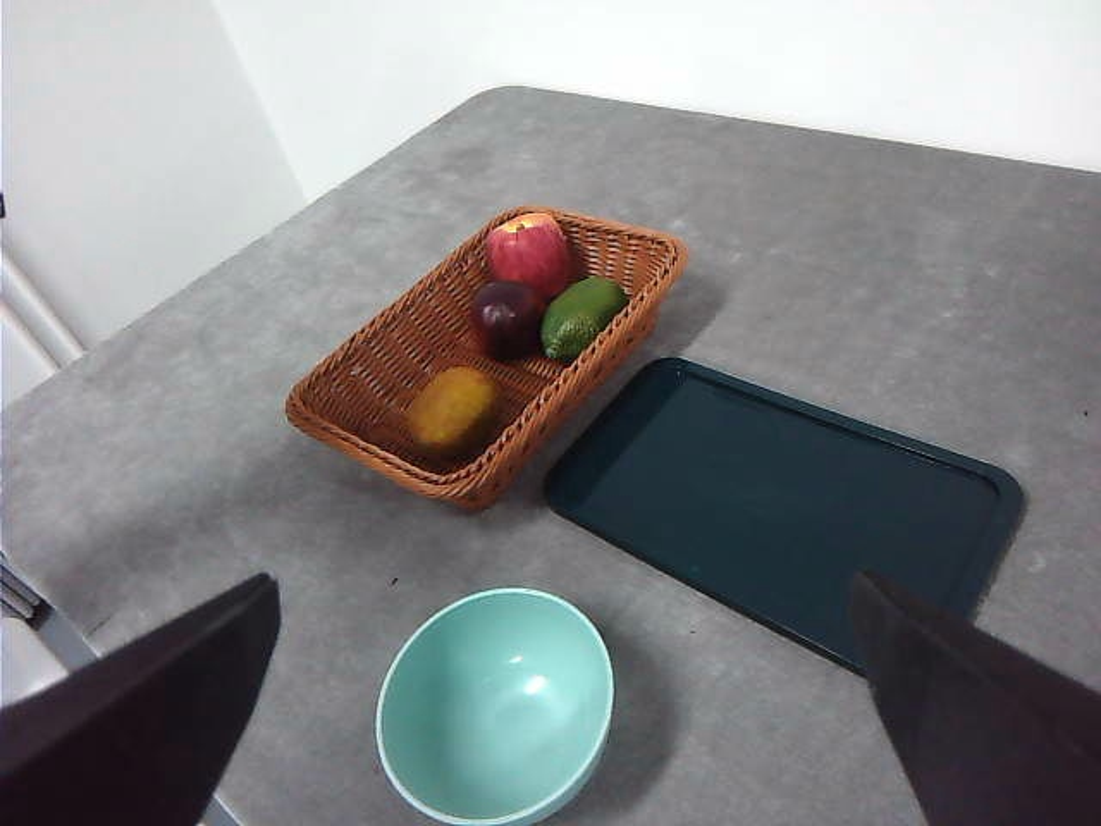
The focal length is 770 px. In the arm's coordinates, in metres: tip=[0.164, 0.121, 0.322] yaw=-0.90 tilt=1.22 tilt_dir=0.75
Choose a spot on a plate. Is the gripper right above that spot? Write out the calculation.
Plate: at (785, 499)
Where the gripper would land: below the picture
Error right in the picture ≈ 0.078 m
Error up in the picture ≈ 0.257 m
Picture right, in the arm's axes = (cos(yaw), sin(yaw)) = (cos(-0.90), sin(-0.90)) = (0.622, -0.783)
Picture up, in the arm's axes = (-sin(yaw), cos(yaw)) = (0.783, 0.622)
Move = error right · picture right + error up · picture up = 0.078 · (0.622, -0.783) + 0.257 · (0.783, 0.622) = (0.250, 0.099) m
Goal = tip + move = (0.164, 0.121) + (0.250, 0.099) = (0.414, 0.220) m
Length of the move = √(0.250² + 0.099²) = 0.269 m
Lined up (within 0.02 m)? 0.269 ≥ 0.02, so no
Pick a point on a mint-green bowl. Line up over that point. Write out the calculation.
Mint-green bowl: at (496, 702)
Where the gripper would land: below the picture
Error right in the picture ≈ -0.105 m
Error up in the picture ≈ 0.142 m
Picture right, in the arm's axes = (cos(yaw), sin(yaw)) = (cos(-0.90), sin(-0.90)) = (0.622, -0.783)
Picture up, in the arm's axes = (-sin(yaw), cos(yaw)) = (0.783, 0.622)
Move = error right · picture right + error up · picture up = -0.105 · (0.622, -0.783) + 0.142 · (0.783, 0.622) = (0.046, 0.171) m
Goal = tip + move = (0.164, 0.121) + (0.046, 0.171) = (0.210, 0.292) m
Length of the move = √(0.046² + 0.171²) = 0.177 m
Lined up already (within 0.02 m)? 0.177 ≥ 0.02, so no
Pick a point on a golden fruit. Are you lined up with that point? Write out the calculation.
Golden fruit: at (453, 406)
Where the gripper would land: below the picture
Error right in the picture ≈ -0.129 m
Error up in the picture ≈ 0.326 m
Picture right, in the arm's axes = (cos(yaw), sin(yaw)) = (cos(-0.90), sin(-0.90)) = (0.622, -0.783)
Picture up, in the arm's axes = (-sin(yaw), cos(yaw)) = (0.783, 0.622)
Move = error right · picture right + error up · picture up = -0.129 · (0.622, -0.783) + 0.326 · (0.783, 0.622) = (0.175, 0.304) m
Goal = tip + move = (0.164, 0.121) + (0.175, 0.304) = (0.339, 0.425) m
Length of the move = √(0.175² + 0.304²) = 0.351 m
Lined up (within 0.02 m)? 0.351 ≥ 0.02, so no
